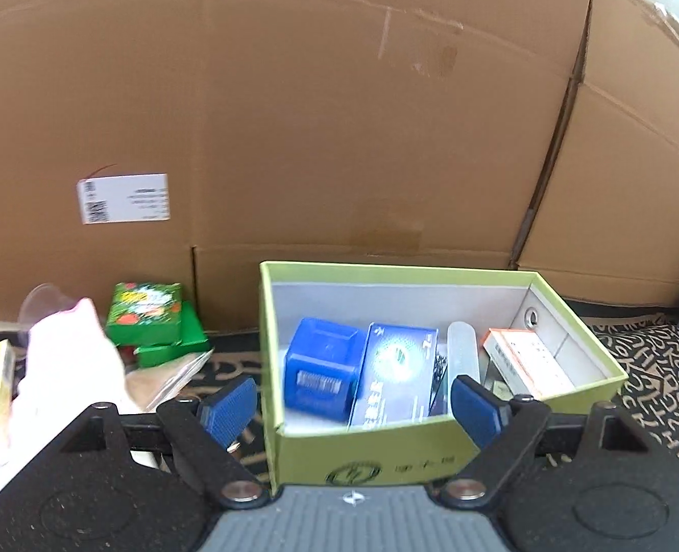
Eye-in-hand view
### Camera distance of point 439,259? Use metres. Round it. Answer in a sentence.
Along the camera's viewing axis, point 439,259 is 0.38m out.

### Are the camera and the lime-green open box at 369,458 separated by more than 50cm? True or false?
false

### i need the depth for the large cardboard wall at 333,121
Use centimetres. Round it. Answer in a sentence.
The distance from the camera to the large cardboard wall at 333,121 is 28cm.

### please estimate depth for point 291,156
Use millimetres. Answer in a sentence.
Point 291,156 is at a depth of 288mm.

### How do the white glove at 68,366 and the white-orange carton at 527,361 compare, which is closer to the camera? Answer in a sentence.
In the depth comparison of the white glove at 68,366 and the white-orange carton at 527,361, the closer one is the white glove.

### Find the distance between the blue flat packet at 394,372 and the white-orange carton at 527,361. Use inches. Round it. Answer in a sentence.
Taking depth into account, the blue flat packet at 394,372 and the white-orange carton at 527,361 are 5in apart.

